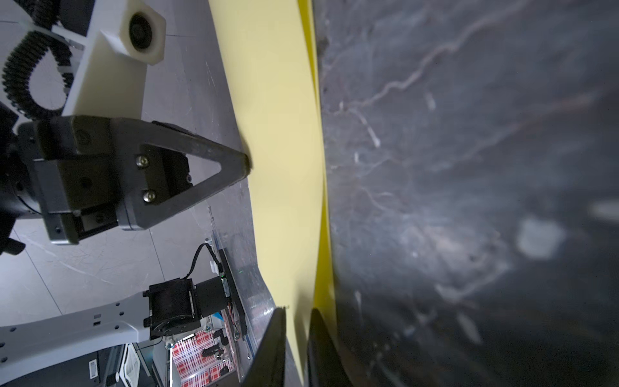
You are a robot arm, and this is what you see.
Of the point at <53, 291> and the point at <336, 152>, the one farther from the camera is the point at <53, 291>.
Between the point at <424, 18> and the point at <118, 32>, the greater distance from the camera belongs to the point at <118, 32>.
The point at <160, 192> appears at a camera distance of 146 mm.
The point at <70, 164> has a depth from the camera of 116 mm.
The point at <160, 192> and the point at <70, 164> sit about 44 mm from each other.
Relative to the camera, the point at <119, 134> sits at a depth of 128 mm.
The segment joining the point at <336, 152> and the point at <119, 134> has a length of 135 mm.
